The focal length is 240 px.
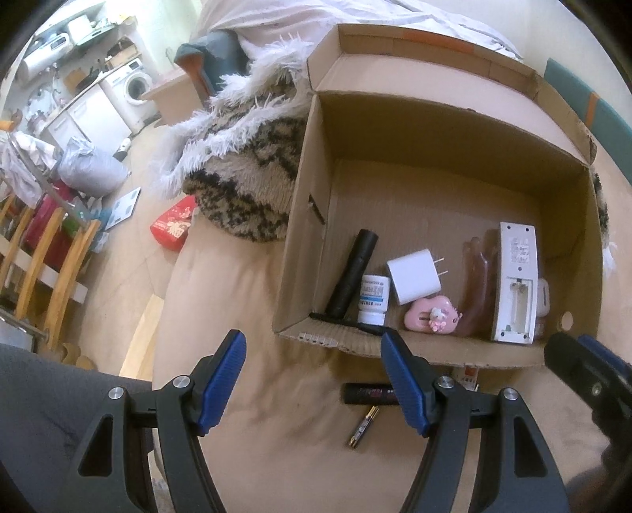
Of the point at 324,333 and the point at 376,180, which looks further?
the point at 376,180

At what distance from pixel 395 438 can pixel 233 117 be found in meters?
0.40

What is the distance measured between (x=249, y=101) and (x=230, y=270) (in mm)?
210

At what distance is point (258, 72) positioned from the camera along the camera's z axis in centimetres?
20.3

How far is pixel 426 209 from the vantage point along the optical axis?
226mm

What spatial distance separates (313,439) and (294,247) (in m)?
0.17

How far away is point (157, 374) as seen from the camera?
21.7cm

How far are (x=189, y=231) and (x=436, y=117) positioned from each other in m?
0.33

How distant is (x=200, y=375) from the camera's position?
0.08 meters

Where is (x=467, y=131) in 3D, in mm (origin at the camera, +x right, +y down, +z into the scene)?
(129, -115, 150)

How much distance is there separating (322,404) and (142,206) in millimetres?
1416

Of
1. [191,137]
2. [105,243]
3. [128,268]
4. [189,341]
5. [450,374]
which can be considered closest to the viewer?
[450,374]

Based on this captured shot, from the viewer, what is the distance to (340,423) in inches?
7.09

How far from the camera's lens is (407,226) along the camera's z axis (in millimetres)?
229

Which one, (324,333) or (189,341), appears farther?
(189,341)

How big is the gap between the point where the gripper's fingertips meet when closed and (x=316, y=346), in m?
0.09

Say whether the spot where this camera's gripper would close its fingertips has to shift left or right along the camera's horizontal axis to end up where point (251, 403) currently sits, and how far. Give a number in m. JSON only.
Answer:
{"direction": "left", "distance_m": 0.058}

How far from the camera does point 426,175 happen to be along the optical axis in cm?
22.9

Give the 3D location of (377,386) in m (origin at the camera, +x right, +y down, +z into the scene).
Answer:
(0.055, 0.102, 0.188)

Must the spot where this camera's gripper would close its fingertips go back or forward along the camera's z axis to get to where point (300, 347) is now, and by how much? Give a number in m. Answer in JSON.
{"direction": "forward", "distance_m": 0.084}

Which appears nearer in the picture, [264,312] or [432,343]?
[432,343]

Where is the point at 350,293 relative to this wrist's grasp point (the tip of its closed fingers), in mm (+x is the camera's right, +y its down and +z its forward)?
(33, -12, 84)

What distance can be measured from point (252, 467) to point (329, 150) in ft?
1.04

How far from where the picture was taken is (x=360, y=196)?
24.1cm

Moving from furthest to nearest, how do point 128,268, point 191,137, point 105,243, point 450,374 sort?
1. point 105,243
2. point 128,268
3. point 191,137
4. point 450,374

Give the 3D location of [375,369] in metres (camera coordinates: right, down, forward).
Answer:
(0.054, 0.090, 0.198)

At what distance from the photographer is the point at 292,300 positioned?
16.2cm
